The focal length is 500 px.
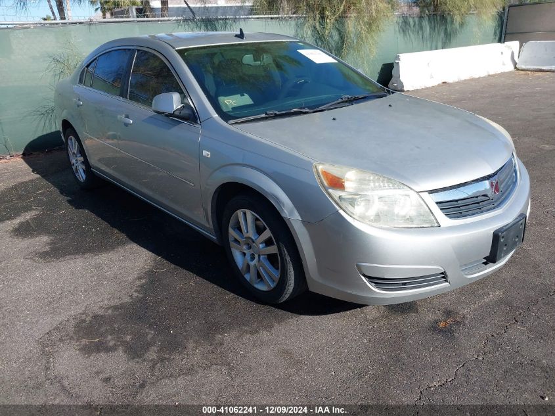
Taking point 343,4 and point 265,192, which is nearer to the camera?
point 265,192

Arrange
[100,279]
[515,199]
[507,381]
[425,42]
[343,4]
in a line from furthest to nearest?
[425,42] > [343,4] > [100,279] > [515,199] > [507,381]

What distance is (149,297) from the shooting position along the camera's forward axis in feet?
11.7

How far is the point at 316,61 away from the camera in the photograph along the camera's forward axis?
435 centimetres

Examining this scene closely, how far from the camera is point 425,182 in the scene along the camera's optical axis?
2.72 m

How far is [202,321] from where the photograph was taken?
3240 mm

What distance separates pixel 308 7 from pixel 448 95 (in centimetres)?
378

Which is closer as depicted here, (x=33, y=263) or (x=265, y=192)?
(x=265, y=192)

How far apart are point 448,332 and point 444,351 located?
192 millimetres

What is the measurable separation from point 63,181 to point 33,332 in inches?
140

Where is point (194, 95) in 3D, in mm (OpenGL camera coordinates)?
(-605, 820, -3648)

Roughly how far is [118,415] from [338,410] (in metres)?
1.10

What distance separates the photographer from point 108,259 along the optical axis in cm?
418

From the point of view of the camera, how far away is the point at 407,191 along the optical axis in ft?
8.84

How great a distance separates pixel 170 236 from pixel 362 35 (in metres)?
9.04

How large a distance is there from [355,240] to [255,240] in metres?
0.80

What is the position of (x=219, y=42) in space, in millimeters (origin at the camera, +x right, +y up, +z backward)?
(-486, 1393, -4203)

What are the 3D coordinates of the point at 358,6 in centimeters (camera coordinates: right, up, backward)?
(188, 467, -1155)

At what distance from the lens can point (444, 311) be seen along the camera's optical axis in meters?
3.20

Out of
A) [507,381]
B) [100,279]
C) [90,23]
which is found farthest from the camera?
[90,23]

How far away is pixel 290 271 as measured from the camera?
119 inches

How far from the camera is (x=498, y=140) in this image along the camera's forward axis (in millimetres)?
3359

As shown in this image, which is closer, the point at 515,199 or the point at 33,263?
the point at 515,199
